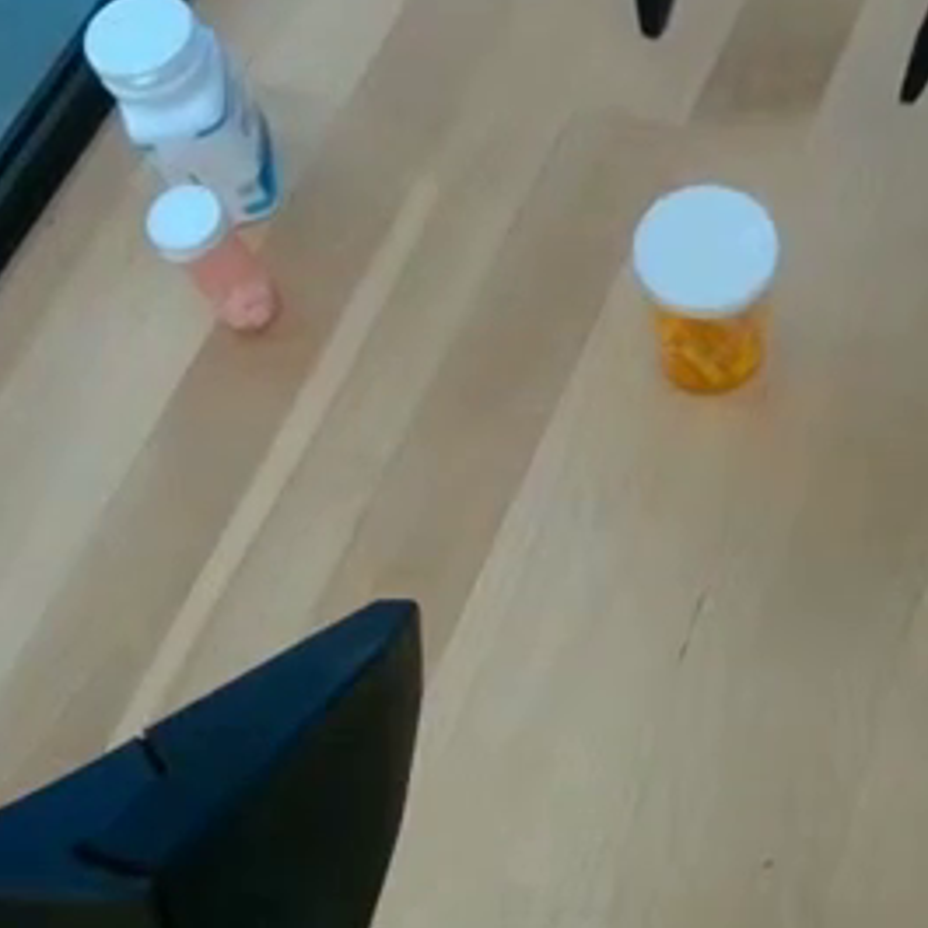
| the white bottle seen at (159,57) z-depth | 385 millimeters |
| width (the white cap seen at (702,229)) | 44 millimeters |
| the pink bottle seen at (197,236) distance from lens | 381 millimeters |
